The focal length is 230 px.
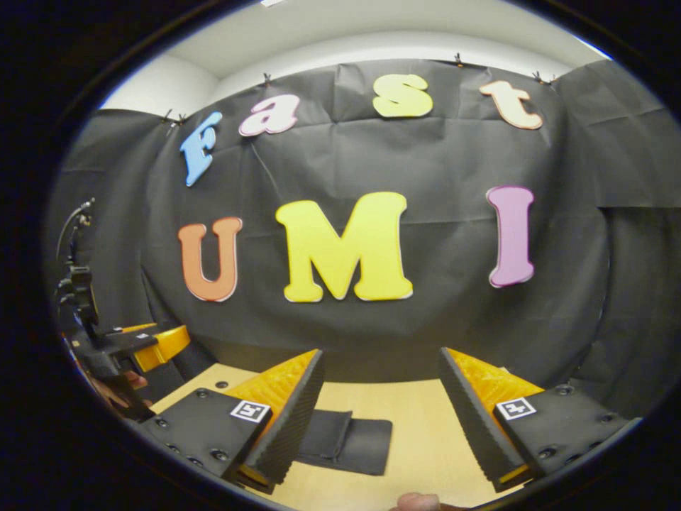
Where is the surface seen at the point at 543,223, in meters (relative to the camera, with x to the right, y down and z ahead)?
(0.548, -0.110, 0.434)

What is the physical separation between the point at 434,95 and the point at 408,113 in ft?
0.462

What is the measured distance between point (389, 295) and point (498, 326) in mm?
338

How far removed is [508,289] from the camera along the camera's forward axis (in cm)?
47.0

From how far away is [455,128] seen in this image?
48.9 cm

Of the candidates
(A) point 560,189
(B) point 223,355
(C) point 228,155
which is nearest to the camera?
(A) point 560,189

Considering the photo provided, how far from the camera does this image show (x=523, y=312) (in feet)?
1.537

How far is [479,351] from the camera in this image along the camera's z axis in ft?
1.681

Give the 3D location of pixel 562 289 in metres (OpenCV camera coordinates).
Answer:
(0.656, 0.113, 0.426)

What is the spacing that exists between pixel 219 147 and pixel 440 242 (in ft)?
2.584

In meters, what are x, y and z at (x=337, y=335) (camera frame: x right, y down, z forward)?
(-0.014, 0.237, 0.566)

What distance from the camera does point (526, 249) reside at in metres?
0.450

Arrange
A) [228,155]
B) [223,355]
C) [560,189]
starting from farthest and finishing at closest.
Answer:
[223,355]
[228,155]
[560,189]

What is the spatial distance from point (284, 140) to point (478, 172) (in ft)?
1.804

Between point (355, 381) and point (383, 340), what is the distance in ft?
0.731

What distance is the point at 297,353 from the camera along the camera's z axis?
601mm

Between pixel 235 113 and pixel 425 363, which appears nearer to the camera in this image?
pixel 425 363

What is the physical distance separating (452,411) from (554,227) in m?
0.652

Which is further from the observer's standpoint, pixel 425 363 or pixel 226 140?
pixel 226 140

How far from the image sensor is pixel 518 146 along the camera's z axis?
0.435 m

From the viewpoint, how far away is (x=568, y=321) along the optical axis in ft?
1.354

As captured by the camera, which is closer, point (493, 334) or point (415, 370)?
point (493, 334)

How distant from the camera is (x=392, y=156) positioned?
523 mm
